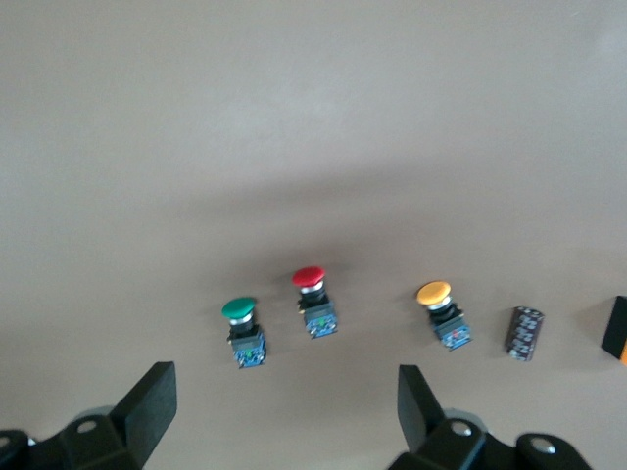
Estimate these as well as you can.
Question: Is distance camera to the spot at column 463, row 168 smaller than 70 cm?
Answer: yes

